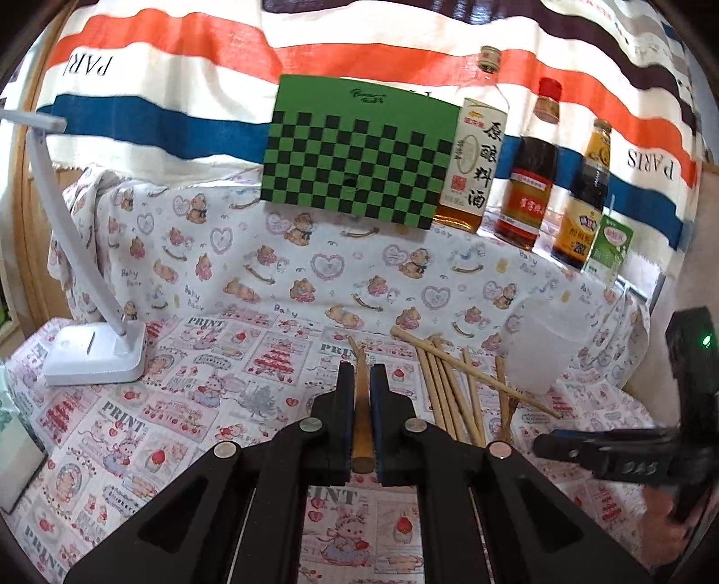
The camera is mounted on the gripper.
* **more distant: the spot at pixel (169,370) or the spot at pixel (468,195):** the spot at pixel (468,195)
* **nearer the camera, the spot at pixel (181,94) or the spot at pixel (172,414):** the spot at pixel (172,414)
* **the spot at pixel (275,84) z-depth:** 9.4 inches
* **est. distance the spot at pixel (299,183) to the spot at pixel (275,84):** 5.8 inches
